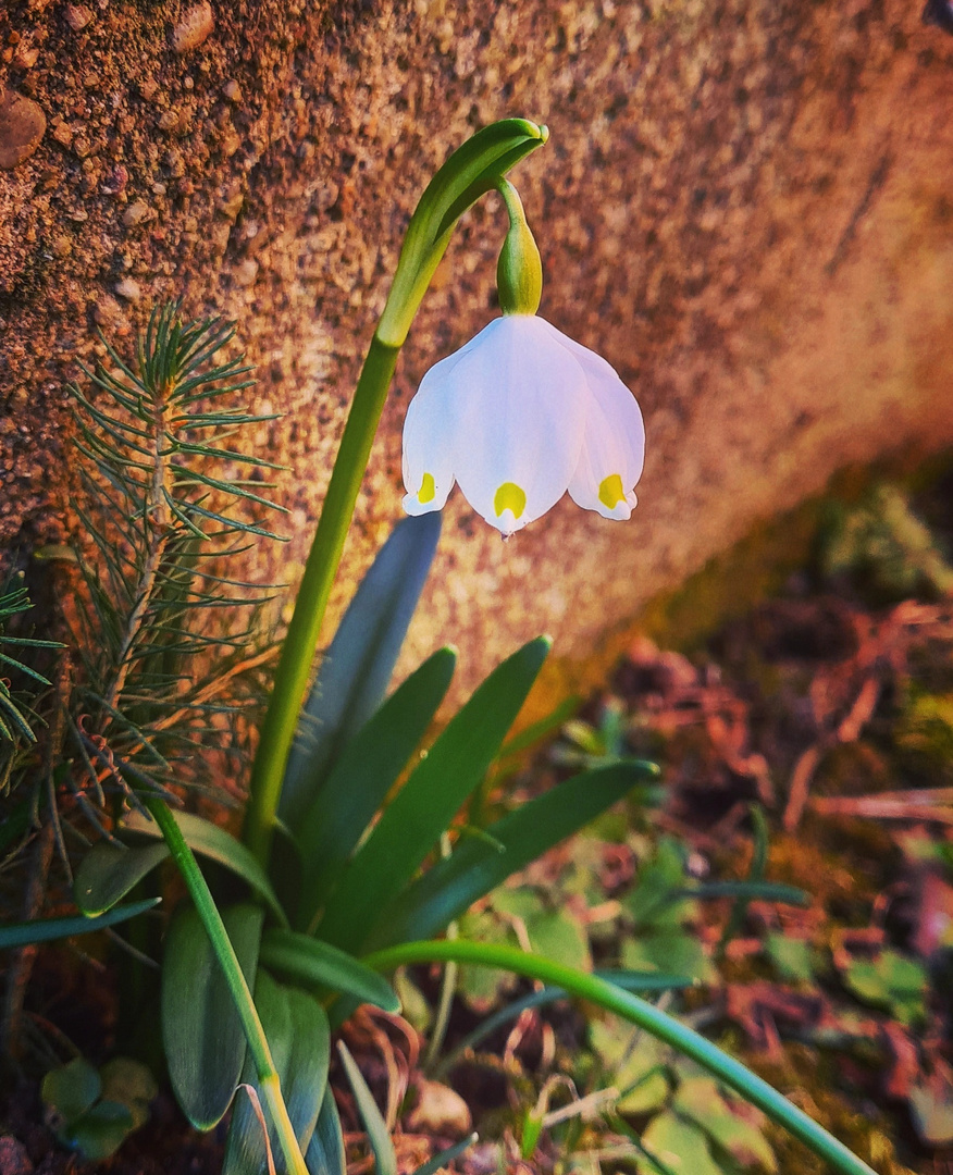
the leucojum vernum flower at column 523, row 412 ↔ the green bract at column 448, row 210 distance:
35 mm
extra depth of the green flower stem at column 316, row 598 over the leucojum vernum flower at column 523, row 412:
38 mm
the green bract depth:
159 mm
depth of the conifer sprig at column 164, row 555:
173 mm
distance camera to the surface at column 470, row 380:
145 mm
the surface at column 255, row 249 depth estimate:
198 mm
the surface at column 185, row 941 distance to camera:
181 mm
